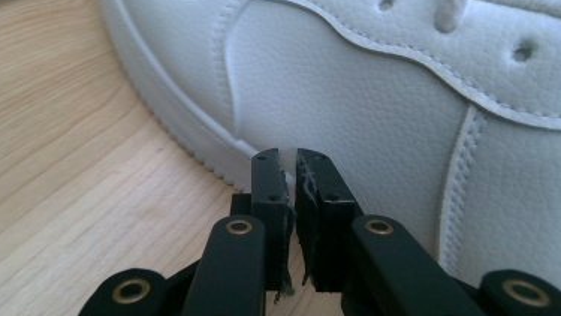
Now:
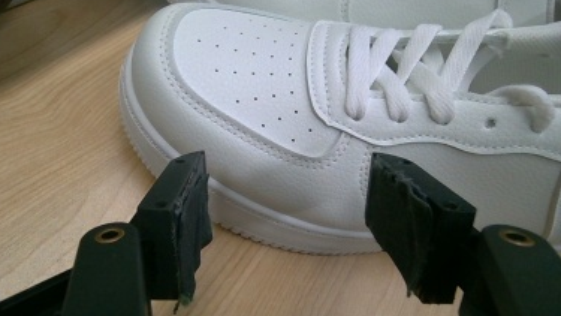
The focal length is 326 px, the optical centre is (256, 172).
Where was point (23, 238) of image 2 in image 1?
[63, 116]
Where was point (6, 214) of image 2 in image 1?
[48, 94]
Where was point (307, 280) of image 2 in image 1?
hidden
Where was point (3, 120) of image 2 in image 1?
[44, 13]
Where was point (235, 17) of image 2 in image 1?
out of view
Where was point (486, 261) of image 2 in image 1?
on the gripper
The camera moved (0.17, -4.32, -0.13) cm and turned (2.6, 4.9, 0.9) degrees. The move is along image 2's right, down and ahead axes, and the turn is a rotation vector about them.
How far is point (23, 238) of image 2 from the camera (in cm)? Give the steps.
Match in image 1: (63, 116)
Lens distortion: small
Corrected for the turn = (63, 116) rotated by (-2.6, -4.9, -0.9) degrees = (24, 132)
Shift in y = 132 - 238 = -106 px
Pixels from centre = 132 - 172 = -40 px
Depth = (focal length * move down - pixels from centre * move ahead) / shift = (326 * (-4.32) - (-40) * (-0.13)) / (-106) = (-1408.32 - 5.2) / (-106) = -1413.52 / (-106) = 13.3 cm
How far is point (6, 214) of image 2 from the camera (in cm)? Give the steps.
Match in image 1: (48, 94)
Lens distortion: small
Corrected for the turn = (48, 94) rotated by (-2.6, -4.9, -0.9) degrees = (8, 109)
Shift in y = 109 - 214 = -105 px
Pixels from centre = 109 - 172 = -63 px
Depth = (focal length * move down - pixels from centre * move ahead) / shift = (326 * (-4.32) - (-63) * (-0.13)) / (-105) = (-1408.32 - 8.19) / (-105) = -1416.51 / (-105) = 13.5 cm
